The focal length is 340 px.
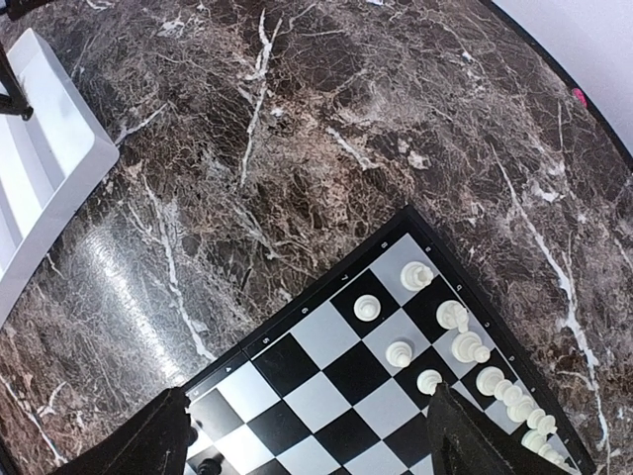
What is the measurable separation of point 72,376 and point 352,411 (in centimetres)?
24.4

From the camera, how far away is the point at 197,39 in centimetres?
26.2

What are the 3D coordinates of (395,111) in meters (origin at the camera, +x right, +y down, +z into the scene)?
(0.064, -0.093, 0.232)

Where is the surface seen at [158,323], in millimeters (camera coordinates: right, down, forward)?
(-112, 64, 233)

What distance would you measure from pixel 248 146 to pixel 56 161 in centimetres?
20.3

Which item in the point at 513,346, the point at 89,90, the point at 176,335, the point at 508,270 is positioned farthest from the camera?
the point at 89,90

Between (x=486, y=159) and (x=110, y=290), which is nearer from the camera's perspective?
(x=486, y=159)

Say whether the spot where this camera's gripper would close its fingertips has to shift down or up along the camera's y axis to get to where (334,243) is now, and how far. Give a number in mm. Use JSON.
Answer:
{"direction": "up", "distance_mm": 48}

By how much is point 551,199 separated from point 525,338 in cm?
10.6

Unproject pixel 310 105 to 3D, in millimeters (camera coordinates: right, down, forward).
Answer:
(2, -99, 240)

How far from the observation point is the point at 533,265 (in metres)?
0.207

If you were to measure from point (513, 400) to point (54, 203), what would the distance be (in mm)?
373

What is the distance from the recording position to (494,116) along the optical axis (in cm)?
22.3

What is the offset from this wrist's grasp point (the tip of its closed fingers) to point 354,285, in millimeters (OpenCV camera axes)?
(28, -23, 111)

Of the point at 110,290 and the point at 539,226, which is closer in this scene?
the point at 539,226

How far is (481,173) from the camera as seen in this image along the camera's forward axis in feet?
0.720

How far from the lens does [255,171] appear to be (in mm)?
238

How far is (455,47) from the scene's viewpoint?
0.233 m

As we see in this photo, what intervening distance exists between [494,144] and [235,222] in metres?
0.199

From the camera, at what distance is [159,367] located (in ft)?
0.752

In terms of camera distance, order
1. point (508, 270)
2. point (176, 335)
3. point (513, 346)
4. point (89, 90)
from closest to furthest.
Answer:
1. point (513, 346)
2. point (508, 270)
3. point (176, 335)
4. point (89, 90)

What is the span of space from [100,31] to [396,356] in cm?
42.9

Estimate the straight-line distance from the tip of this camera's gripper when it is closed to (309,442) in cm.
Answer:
13.0

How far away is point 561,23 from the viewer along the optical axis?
20.2 cm

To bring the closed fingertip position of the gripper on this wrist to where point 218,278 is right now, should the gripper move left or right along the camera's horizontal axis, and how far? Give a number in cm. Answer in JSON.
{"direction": "left", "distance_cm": 6.3}

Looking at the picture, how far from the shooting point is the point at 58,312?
0.807ft
